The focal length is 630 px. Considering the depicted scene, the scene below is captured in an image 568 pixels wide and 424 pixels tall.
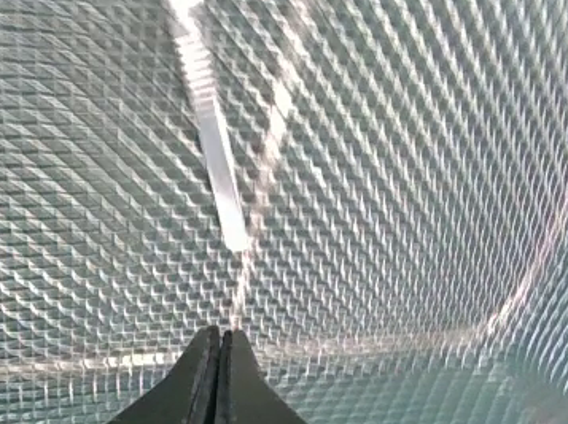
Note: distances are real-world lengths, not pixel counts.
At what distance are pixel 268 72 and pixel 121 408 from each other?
0.156 meters

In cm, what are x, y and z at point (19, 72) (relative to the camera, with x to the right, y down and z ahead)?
(-8.0, -4.3, 19.0)

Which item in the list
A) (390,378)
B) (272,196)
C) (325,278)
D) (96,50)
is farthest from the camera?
(390,378)

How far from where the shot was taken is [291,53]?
21.5cm

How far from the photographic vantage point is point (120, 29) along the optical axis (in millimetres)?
193

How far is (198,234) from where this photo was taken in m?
0.243

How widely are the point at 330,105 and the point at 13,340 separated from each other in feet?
0.501

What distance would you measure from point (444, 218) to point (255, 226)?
0.282 ft

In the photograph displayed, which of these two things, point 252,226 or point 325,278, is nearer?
point 252,226

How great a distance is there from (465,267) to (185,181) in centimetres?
14.5

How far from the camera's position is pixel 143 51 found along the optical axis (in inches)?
7.84

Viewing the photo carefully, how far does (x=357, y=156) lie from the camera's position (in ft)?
0.810

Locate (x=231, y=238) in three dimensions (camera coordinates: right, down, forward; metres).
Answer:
(-0.021, 0.011, 0.248)

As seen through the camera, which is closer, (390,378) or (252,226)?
(252,226)

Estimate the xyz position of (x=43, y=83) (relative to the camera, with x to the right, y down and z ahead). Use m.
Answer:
(-0.075, -0.040, 0.194)

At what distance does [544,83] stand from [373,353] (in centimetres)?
14.4

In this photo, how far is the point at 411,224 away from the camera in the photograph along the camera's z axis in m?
0.273

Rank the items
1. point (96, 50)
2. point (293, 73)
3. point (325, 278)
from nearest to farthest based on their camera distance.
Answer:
point (96, 50), point (293, 73), point (325, 278)

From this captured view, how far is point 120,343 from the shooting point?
0.842 ft

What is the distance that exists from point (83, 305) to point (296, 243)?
0.293ft

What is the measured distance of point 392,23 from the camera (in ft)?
0.727

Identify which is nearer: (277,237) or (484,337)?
(277,237)

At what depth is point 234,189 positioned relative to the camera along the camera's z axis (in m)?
0.236
